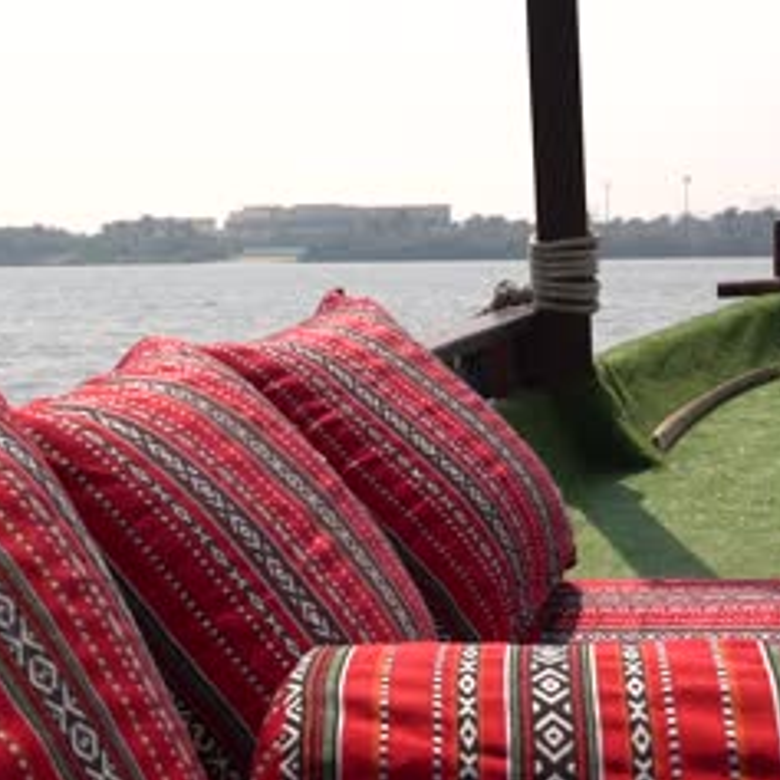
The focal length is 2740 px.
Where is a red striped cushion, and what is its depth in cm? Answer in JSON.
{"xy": [222, 538], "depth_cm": 360.3}
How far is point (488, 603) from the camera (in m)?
4.100
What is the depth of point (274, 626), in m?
3.584
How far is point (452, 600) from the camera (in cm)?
406.2
